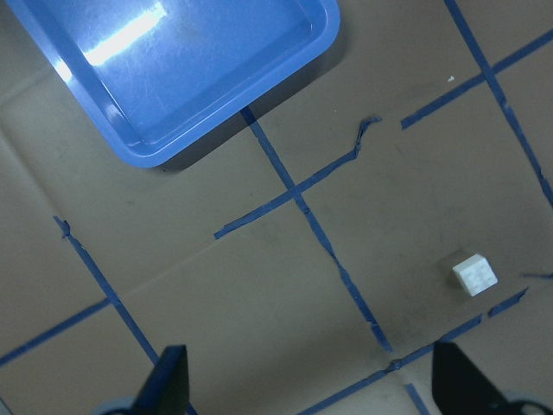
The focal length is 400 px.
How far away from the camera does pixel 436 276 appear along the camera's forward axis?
17.92 inches

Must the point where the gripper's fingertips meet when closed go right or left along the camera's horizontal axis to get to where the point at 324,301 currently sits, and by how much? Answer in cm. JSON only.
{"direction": "right", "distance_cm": 4.1}

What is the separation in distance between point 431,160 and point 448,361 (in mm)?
339

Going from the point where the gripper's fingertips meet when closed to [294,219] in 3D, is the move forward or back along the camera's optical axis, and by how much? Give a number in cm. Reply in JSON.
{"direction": "forward", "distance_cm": 28.6}

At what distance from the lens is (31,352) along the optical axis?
0.471m

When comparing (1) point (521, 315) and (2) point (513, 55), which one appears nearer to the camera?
(2) point (513, 55)

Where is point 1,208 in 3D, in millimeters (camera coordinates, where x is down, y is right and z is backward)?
(1, -310, -448)

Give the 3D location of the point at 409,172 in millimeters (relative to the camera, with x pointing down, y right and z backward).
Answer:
(-38, 144, -439)

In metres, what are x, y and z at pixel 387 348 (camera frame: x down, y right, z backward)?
(0.164, 0.127, -0.467)

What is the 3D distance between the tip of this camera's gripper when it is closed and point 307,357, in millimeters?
332

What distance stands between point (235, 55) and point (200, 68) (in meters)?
0.040

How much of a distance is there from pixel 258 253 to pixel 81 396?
0.276 metres

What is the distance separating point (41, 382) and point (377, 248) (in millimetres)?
427

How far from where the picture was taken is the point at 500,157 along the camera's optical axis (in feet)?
1.430

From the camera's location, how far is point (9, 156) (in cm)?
44.0

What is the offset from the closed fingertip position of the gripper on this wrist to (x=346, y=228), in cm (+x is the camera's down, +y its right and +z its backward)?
(-3.4, 6.4, -28.8)

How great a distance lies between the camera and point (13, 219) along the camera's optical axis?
44.9 centimetres

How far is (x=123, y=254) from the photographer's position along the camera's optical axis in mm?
453

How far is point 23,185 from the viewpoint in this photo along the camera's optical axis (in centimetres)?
44.4

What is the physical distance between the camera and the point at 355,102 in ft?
1.406

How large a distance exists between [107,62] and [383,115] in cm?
29.8

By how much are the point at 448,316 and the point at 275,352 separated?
0.203m

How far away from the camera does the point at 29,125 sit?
1.428 ft

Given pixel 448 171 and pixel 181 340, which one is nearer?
pixel 448 171
